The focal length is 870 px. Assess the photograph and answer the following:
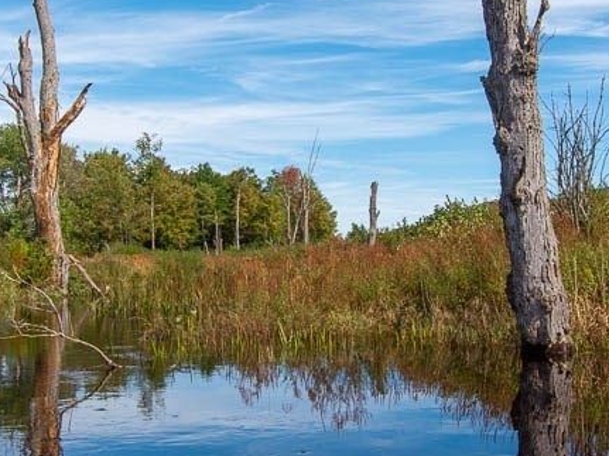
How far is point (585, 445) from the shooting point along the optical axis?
665 centimetres

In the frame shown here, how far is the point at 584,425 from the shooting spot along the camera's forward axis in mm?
7216

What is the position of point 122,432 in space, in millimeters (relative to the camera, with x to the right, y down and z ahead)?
(-1502, 1682, 7260)

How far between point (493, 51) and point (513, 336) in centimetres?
380

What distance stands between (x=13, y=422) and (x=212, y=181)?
68.7m

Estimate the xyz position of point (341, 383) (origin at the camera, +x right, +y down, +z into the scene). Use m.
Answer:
(0.39, 1.64, 9.35)

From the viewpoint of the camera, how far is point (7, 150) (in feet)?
223

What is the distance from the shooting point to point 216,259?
18625mm

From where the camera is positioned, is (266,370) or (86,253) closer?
(266,370)

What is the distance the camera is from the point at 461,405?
27.0 feet

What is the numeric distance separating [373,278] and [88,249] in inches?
1805

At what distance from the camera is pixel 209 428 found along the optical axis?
24.5ft

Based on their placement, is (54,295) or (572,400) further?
(54,295)

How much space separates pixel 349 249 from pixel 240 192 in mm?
52390

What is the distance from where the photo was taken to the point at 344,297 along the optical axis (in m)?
13.9

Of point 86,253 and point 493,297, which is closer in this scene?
point 493,297

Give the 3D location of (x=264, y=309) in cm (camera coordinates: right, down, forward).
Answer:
(-60, 124, 1333)

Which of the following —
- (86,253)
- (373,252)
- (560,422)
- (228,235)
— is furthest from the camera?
(228,235)

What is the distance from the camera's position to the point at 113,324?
51.8 ft

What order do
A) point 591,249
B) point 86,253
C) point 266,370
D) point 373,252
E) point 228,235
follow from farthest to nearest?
1. point 228,235
2. point 86,253
3. point 373,252
4. point 591,249
5. point 266,370

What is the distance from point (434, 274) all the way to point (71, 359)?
556 cm

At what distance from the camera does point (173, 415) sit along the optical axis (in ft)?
26.1

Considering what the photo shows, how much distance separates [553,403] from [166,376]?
430 cm
